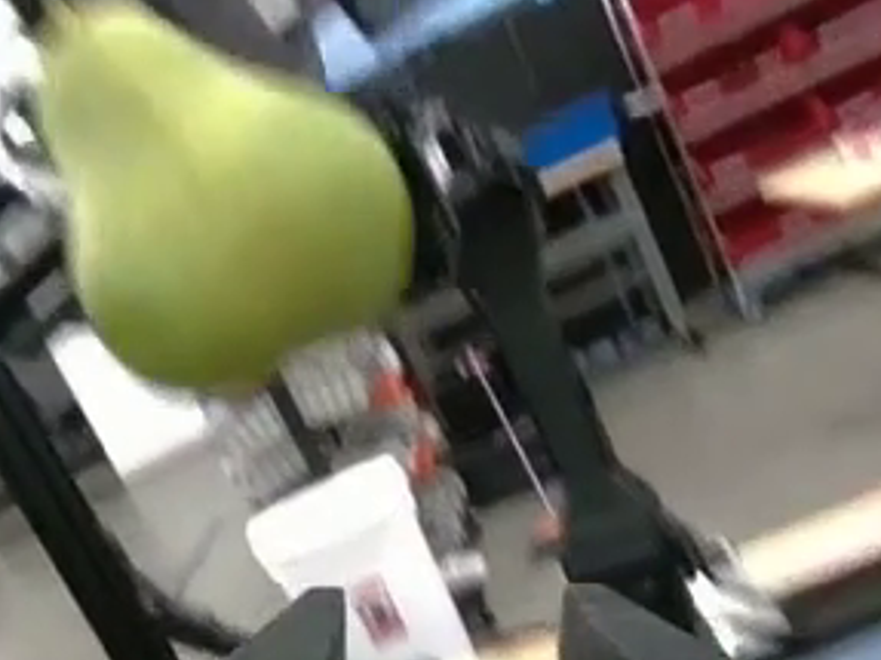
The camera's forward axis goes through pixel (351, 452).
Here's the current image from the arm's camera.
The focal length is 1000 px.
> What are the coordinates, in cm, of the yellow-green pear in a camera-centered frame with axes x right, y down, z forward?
-2.7, -5.5, 20.4
